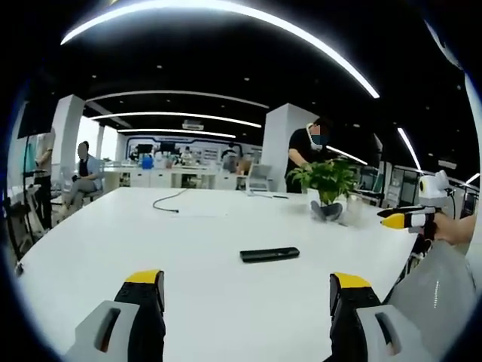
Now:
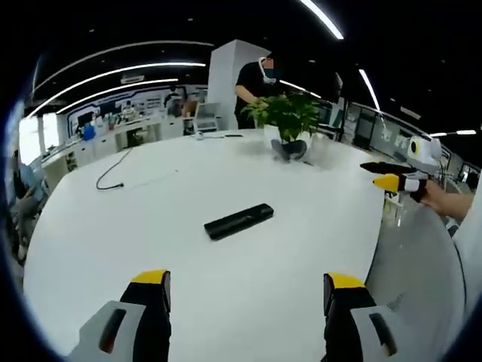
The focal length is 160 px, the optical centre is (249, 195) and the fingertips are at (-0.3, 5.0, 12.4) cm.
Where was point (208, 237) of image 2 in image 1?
[241, 261]
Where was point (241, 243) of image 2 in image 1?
[267, 270]
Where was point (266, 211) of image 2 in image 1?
[293, 252]
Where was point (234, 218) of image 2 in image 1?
[266, 252]
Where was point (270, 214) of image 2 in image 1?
[296, 255]
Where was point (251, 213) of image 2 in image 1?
[281, 251]
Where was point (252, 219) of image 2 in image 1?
[281, 255]
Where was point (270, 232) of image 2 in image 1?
[295, 268]
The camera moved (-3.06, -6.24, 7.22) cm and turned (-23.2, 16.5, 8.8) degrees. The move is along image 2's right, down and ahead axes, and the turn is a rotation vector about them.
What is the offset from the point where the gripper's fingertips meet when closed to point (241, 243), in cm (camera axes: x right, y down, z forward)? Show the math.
Same point in image 1: (267, 270)
Lens distortion: too large to triangulate
Depth by eye ≈ 27.7 cm
Right of the camera ≈ -1.5 cm
Down from the camera ≈ 8.7 cm
From the fingertips = (right, down, depth) − fingertips = (-1.5, 8.7, 27.7) − (-0.3, 5.0, 12.4) = (-1.2, 3.7, 15.3) cm
Would the fingertips close on that exact spot? no
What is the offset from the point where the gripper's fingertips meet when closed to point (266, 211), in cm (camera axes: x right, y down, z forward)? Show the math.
Same point in image 1: (293, 252)
Lens distortion: too large to triangulate
Depth by eye ≈ 34.0 cm
Right of the camera ≈ 3.5 cm
Down from the camera ≈ 3.5 cm
From the fingertips = (right, down, depth) − fingertips = (3.5, 3.5, 34.0) − (-0.3, 5.0, 12.4) = (3.8, -1.5, 21.6) cm
Would the fingertips close on that exact spot? no
